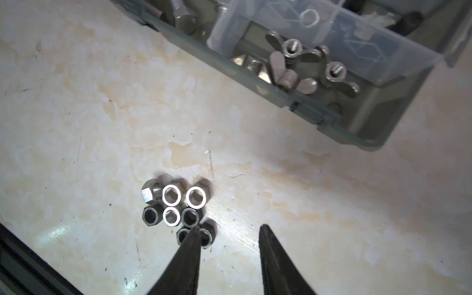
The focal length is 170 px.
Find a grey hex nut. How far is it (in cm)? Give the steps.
Position in the image: (151, 191)
Opposite edges: (141, 190), (161, 192)
Span in the image = sqrt((161 - 141)^2 + (192 - 190)^2) = 20 px
Real span: about 2.1 cm
Distance from the camera = focal length * real span / span in the image = 170 * 2.1 / 20 = 17.9 cm
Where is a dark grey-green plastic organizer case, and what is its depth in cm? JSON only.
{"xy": [389, 71], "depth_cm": 13.5}
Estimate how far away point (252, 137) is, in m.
0.18
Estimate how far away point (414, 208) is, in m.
0.15
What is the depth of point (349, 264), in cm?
16.4
